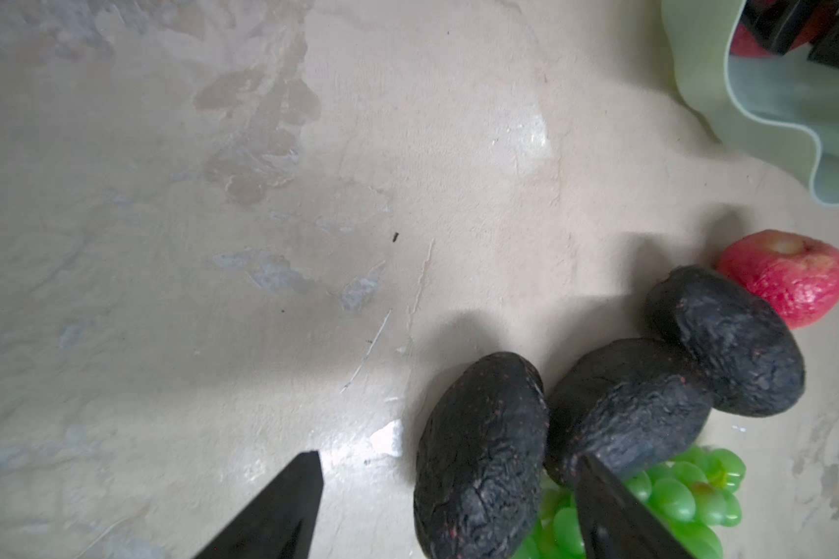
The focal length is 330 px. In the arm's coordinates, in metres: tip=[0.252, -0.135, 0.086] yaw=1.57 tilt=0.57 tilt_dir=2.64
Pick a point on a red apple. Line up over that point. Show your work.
Red apple: pixel (789, 268)
Going straight down, the gripper lands at: (400, 398)
Offset right in the image ≈ 0.206 m
Offset up in the image ≈ 0.060 m
Image right, in the arm's axes = (cos(yaw), sin(yaw)) = (cos(1.57), sin(1.57)) = (0.001, 1.000)
Image up, in the arm's axes = (-sin(yaw), cos(yaw)) = (-1.000, 0.001)
Move = offset right * image right + offset up * image up = 0.206 * (0.001, 1.000) + 0.060 * (-1.000, 0.001) = (-0.060, 0.206) m
New position = tip + move = (0.252, -0.135) + (-0.060, 0.206) = (0.192, 0.071) m
Distance to move = sqrt((-0.060)^2 + 0.206^2) = 0.215 m
Lined up before the move (within 0.02 m)? 0.215 >= 0.02, so no
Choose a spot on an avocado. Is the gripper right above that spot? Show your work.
Avocado: pixel (704, 314)
Going straight down, the gripper lands at: (400, 398)
Offset right in the image ≈ 0.148 m
Offset up in the image ≈ 0.038 m
Image right, in the arm's axes = (cos(yaw), sin(yaw)) = (cos(1.57), sin(1.57)) = (0.001, 1.000)
Image up, in the arm's axes = (-sin(yaw), cos(yaw)) = (-1.000, 0.001)
Move = offset right * image right + offset up * image up = 0.148 * (0.001, 1.000) + 0.038 * (-1.000, 0.001) = (-0.038, 0.148) m
New position = tip + move = (0.252, -0.135) + (-0.038, 0.148) = (0.214, 0.013) m
Distance to move = sqrt((-0.038)^2 + 0.148^2) = 0.153 m
Lined up (within 0.02 m)? 0.153 >= 0.02, so no
